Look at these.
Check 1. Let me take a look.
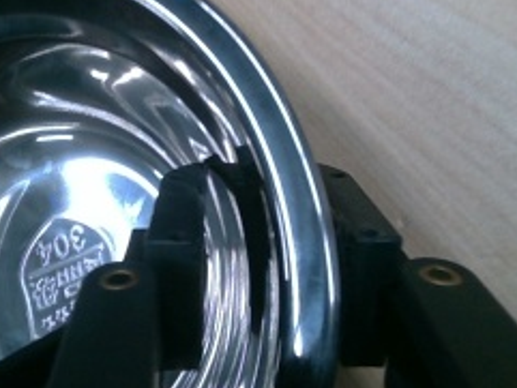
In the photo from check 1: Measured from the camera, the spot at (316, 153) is one hundred seventeen millimetres away.
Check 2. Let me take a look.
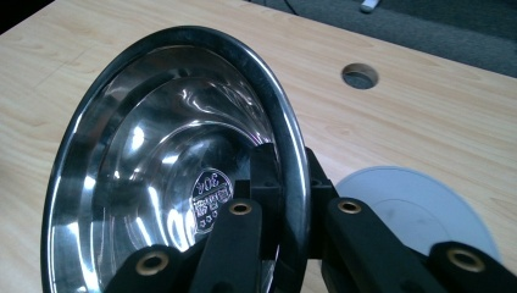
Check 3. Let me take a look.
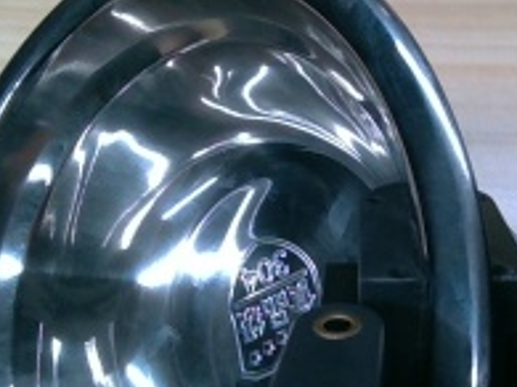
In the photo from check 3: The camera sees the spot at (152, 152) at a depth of one hundred eighty-two millimetres.
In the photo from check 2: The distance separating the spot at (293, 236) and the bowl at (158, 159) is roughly one hundred twenty-eight millimetres.
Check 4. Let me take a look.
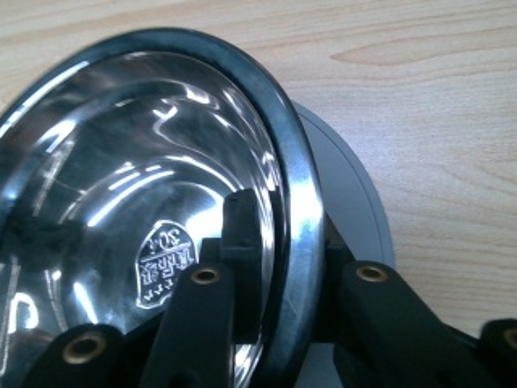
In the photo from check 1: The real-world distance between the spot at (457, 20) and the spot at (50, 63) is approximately one hundred millimetres.
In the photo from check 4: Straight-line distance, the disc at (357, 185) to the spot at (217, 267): seventy-eight millimetres.
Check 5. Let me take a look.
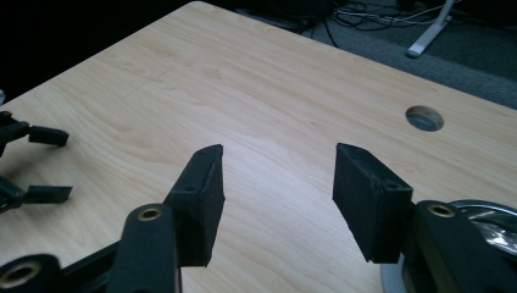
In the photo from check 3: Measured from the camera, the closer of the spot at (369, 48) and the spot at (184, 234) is the spot at (369, 48).
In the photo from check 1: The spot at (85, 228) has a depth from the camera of one hundred seven millimetres.
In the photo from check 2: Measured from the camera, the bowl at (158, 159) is one hundred seventy-six millimetres away.
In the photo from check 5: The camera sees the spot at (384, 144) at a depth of three hundred forty-three millimetres.
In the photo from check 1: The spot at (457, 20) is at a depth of one hundred eighteen millimetres.
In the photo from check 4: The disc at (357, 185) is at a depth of one hundred thirty-four millimetres.
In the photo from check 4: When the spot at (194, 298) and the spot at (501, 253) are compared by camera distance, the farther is the spot at (501, 253).
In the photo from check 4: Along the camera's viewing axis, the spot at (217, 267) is seventy-three millimetres out.
